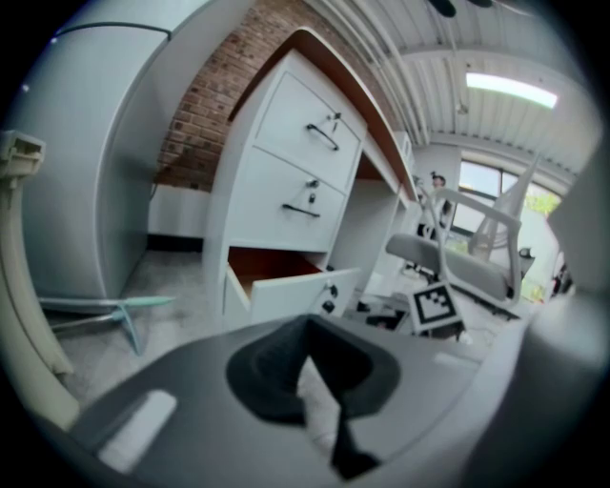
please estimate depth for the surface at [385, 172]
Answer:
57.0 cm
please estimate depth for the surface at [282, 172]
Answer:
26.5 cm
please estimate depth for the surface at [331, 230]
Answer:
42.7 cm
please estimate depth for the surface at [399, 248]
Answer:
41.0 cm
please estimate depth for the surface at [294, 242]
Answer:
35.0 cm
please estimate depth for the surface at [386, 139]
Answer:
41.0 cm
